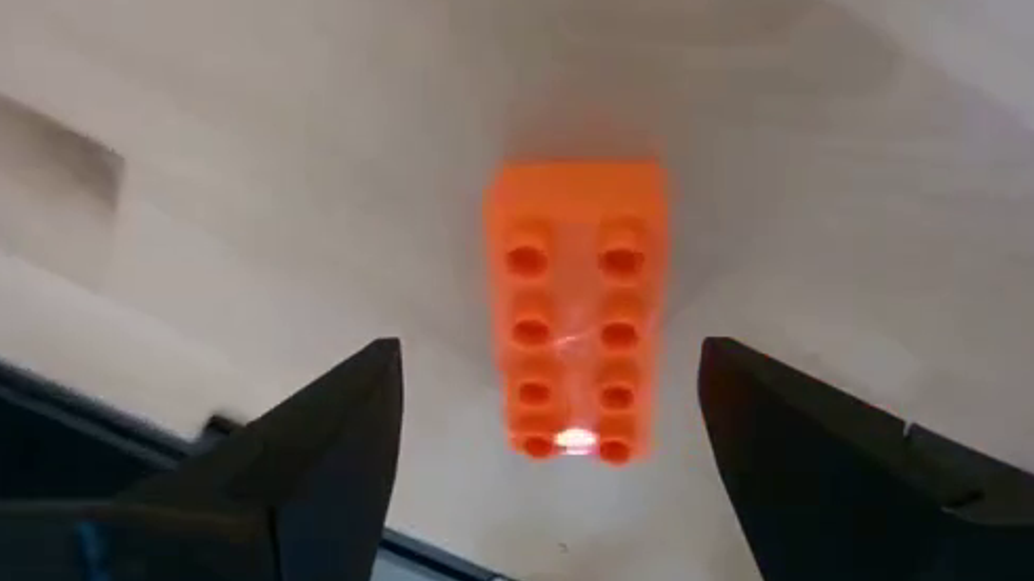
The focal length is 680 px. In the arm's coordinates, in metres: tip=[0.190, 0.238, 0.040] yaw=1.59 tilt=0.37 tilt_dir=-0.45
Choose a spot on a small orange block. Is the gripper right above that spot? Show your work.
Small orange block: pixel (575, 321)
Spot straight below the gripper: (565, 260)
Gap right in the image ≈ 0.004 m
Gap up in the image ≈ -0.014 m
Image right, in the arm's axes = (cos(yaw), sin(yaw)) = (cos(1.59), sin(1.59)) = (-0.019, 1.000)
Image up, in the arm's axes = (-sin(yaw), cos(yaw)) = (-1.000, -0.019)
Move = gap right * image right + gap up * image up = 0.004 * (-0.019, 1.000) + (-0.014) * (-1.000, -0.019) = (0.014, 0.004) m
Target = tip + move = (0.190, 0.238) + (0.014, 0.004) = (0.204, 0.242) m
Length of the move = sqrt(0.014^2 + 0.004^2) = 0.015 m
Lined up (within 0.02 m)? 0.015 < 0.02, so yes
